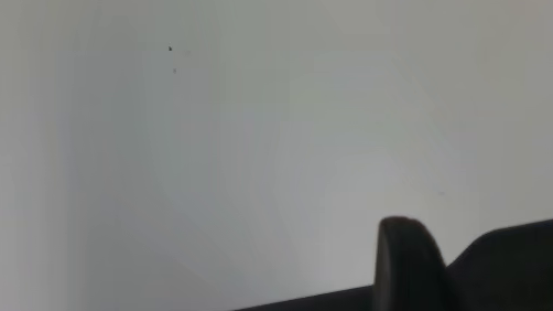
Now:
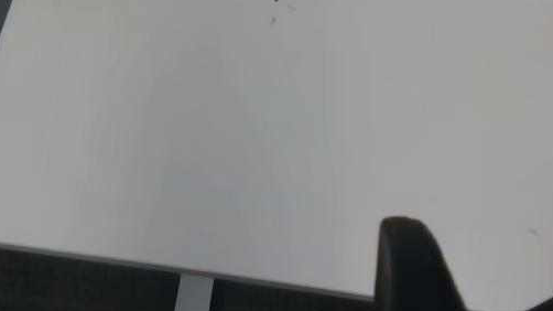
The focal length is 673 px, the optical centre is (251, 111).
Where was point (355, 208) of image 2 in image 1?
[295, 221]
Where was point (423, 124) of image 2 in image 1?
[331, 124]
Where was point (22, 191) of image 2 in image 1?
[12, 301]
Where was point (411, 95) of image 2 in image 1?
[313, 100]
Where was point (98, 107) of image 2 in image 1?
[48, 203]
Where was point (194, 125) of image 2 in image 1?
[137, 191]
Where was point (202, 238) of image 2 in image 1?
[177, 291]
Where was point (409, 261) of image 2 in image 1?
on the gripper
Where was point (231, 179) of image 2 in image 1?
[185, 230]
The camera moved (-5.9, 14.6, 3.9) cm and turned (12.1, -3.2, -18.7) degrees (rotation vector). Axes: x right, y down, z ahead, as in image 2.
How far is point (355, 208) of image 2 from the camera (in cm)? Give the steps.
Same point in image 1: (295, 221)
Lens distortion: small
With the camera's turn undone = (295, 221) rotated by (-12.1, 3.2, 18.7) degrees = (272, 388)
Shift in y = 388 - 208 = 180 px
Pixels from centre = 388 - 111 = 277 px
Depth = (focal length * move down - pixels from centre * move ahead) / shift = (673 * 14.6 - 277 * 3.9) / 180 = (9825.8 - 1080.3) / 180 = 8745.5 / 180 = 48.6 cm
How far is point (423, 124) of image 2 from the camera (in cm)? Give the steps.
Same point in image 1: (331, 124)
Lens distortion: small
With the camera's turn undone = (331, 124) rotated by (-12.1, 3.2, 18.7) degrees = (340, 300)
Shift in y = 300 - 124 = 176 px
Pixels from centre = 300 - 111 = 189 px
Depth = (focal length * move down - pixels from centre * move ahead) / shift = (673 * 14.6 - 189 * 3.9) / 176 = (9825.8 - 737.1) / 176 = 9088.7 / 176 = 51.6 cm
